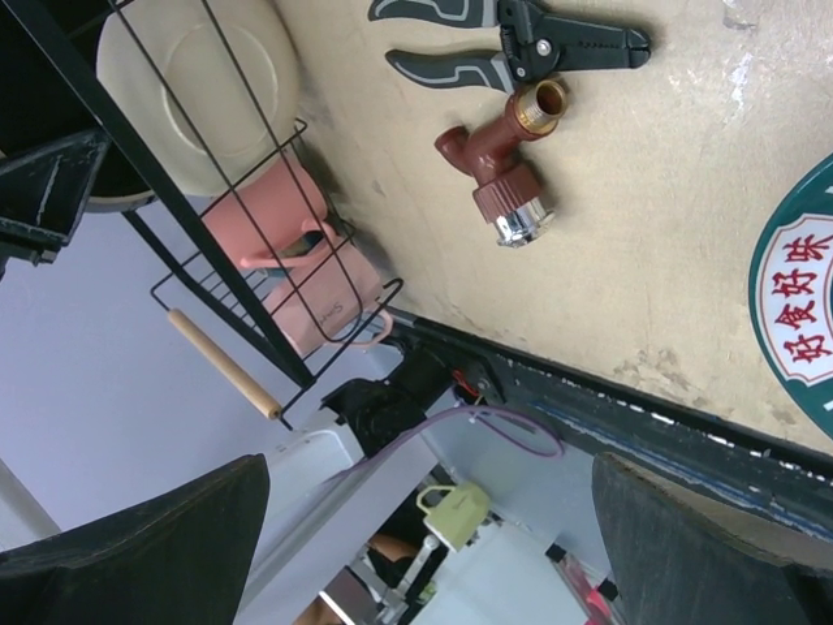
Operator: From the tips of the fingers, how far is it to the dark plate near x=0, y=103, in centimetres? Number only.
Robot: 39
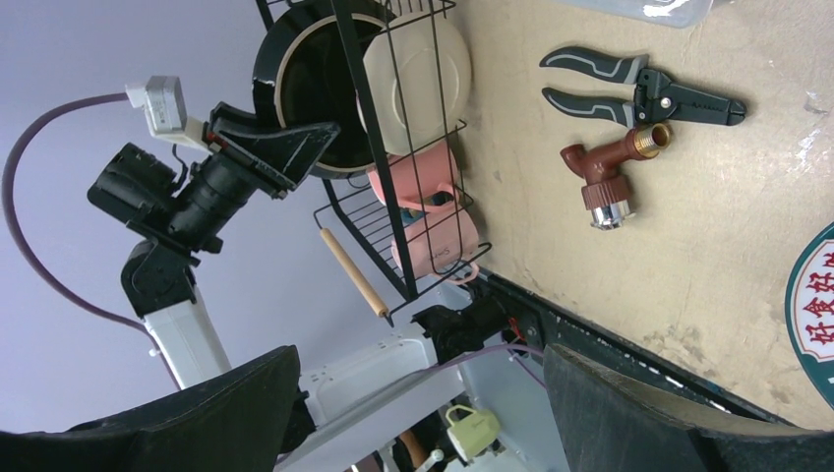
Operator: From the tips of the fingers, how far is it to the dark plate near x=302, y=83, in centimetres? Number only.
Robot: 38
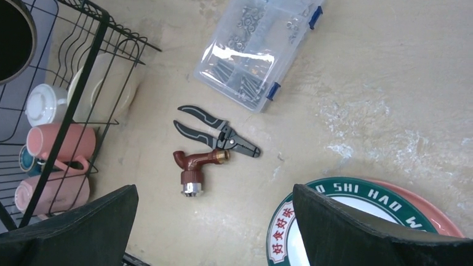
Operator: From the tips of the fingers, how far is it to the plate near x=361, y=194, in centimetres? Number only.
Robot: 26
